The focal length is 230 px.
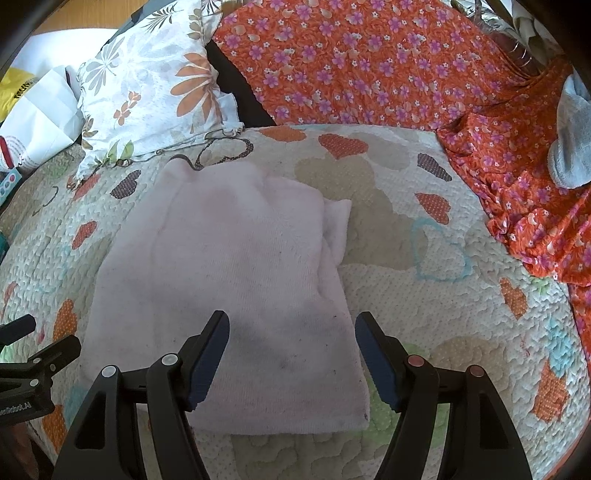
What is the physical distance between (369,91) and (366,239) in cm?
36.9

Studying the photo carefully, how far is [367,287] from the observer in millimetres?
201

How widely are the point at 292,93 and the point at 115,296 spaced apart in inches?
18.87

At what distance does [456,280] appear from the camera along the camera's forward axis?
0.201 metres

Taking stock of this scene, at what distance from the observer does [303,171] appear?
30.1cm

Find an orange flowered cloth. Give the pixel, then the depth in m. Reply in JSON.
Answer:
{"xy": [369, 67], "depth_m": 0.330}

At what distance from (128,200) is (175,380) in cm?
34.7

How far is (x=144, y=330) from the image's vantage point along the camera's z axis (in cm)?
12.7

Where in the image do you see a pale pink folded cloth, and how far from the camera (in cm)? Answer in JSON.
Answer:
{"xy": [229, 273], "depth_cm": 15.0}

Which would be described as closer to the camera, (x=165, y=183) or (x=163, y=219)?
(x=163, y=219)

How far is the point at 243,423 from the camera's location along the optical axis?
0.105 meters

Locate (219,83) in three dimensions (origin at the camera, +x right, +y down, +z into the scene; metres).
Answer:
(-0.152, -0.360, 0.362)

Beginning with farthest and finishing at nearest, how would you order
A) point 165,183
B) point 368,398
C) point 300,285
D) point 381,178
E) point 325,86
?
point 325,86 > point 381,178 > point 165,183 > point 300,285 > point 368,398

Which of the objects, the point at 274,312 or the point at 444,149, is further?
the point at 444,149

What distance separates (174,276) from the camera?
14.4 cm

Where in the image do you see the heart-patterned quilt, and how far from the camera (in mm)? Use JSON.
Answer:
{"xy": [425, 318], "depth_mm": 179}

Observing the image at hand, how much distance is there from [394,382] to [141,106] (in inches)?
20.81

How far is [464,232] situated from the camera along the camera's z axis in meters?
0.241

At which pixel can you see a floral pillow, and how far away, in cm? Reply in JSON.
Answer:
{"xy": [148, 92], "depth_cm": 29.1}

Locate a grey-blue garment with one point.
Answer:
(569, 140)

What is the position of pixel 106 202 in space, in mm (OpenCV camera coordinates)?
(-331, -93, 298)

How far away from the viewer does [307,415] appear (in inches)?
4.17
